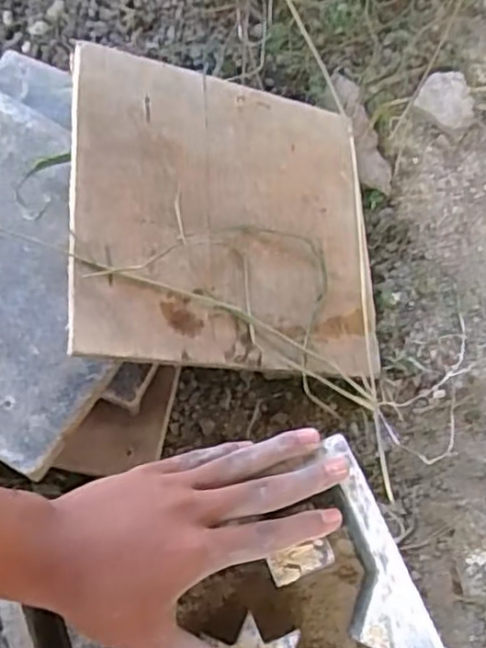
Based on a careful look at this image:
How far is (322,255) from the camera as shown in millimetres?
567

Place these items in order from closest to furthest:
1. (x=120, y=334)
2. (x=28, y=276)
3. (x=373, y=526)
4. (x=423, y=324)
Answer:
1. (x=373, y=526)
2. (x=120, y=334)
3. (x=28, y=276)
4. (x=423, y=324)

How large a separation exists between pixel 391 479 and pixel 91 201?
31.4cm

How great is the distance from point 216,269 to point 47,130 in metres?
0.19

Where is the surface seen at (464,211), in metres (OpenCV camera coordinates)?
(0.202, -0.101, 0.635)

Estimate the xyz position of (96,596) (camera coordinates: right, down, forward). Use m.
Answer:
(-0.077, 0.144, 0.359)

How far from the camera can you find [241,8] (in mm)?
685

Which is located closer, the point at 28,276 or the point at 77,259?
the point at 77,259

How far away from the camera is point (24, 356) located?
20.26 inches

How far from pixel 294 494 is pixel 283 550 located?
0.107 ft

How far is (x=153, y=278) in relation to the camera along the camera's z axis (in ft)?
1.65

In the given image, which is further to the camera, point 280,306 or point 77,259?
point 280,306

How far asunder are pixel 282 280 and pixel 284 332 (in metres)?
0.04

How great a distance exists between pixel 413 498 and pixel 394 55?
1.372ft

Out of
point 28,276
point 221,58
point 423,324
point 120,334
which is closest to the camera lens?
point 120,334

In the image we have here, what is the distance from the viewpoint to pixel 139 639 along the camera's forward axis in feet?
1.20

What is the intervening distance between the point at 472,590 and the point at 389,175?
0.37m

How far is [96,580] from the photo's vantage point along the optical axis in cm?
35.9

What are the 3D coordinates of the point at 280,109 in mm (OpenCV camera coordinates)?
(32, -181, 604)

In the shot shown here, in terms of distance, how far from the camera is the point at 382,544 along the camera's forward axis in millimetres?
402

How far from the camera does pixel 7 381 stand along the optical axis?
508 mm

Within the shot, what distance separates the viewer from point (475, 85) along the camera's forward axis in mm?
670

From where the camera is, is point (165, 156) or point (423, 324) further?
point (423, 324)
